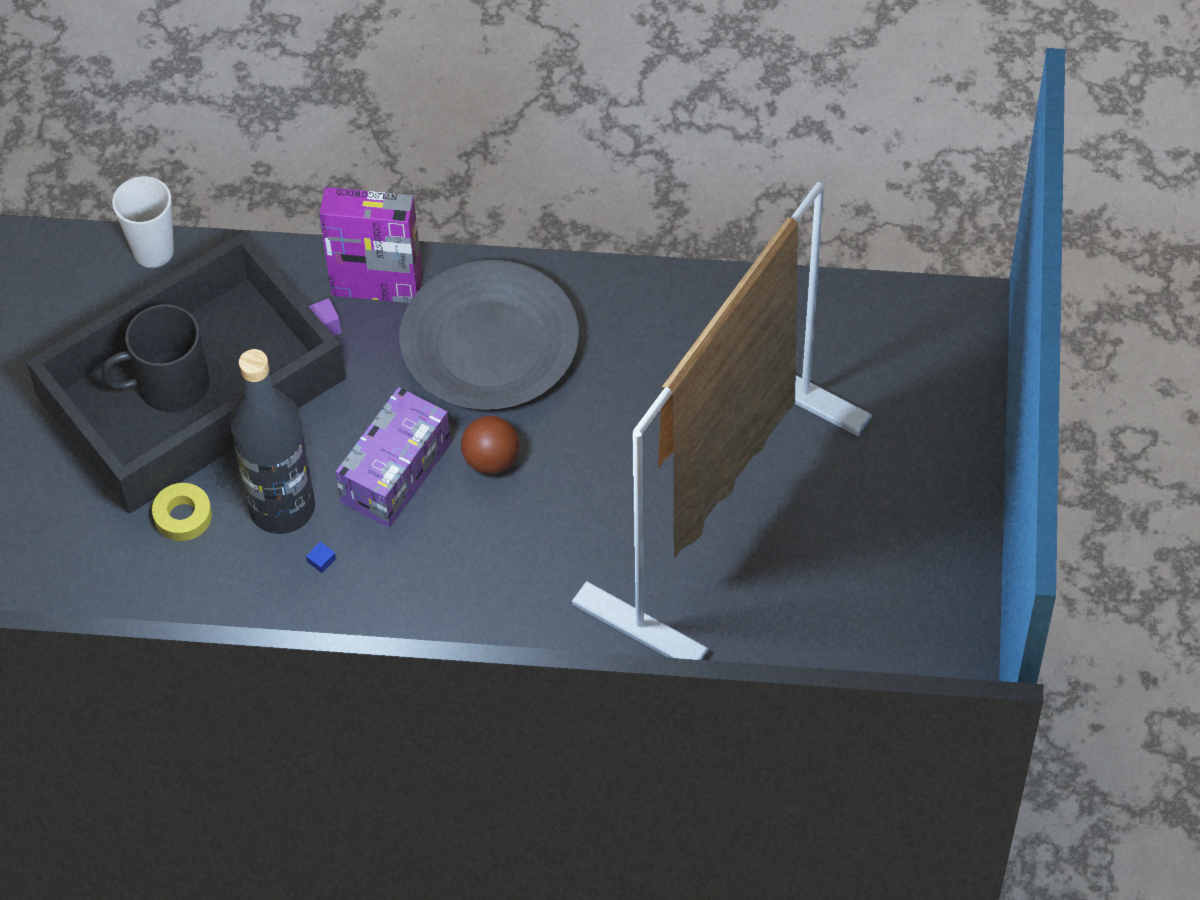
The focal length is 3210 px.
Prompt: So how far away from us is the box @ (371, 244) in this picture?
[1] 12.2 feet
[2] 21.8 feet
[3] 70.3 feet
[4] 39.2 feet
Response: 1

Prompt: How far into the scene is the mug @ (163, 359), counting from the camera?
[1] 12.3 feet
[2] 4.9 feet
[3] 7.8 feet
Response: 1

Prompt: What's the camera's distance to point (665, 409)?
[1] 10.8 feet
[2] 5.6 feet
[3] 40.1 feet
[4] 20.8 feet
Response: 1

Prompt: Work out how far the ball @ (490, 445) is from the camera's viewpoint.
[1] 7.1 feet
[2] 11.9 feet
[3] 20.0 feet
[4] 33.7 feet
Response: 2

Prompt: I want to know how far point (341, 352) is from the camera.
[1] 18.8 feet
[2] 12.1 feet
Response: 2

Prompt: Give me the depth of point (397, 54).
[1] 11.7 feet
[2] 16.7 feet
Response: 2

Prompt: Of the two, point (87, 258) and point (650, 218), which is closest to the camera?
[1] point (87, 258)
[2] point (650, 218)
Response: 1

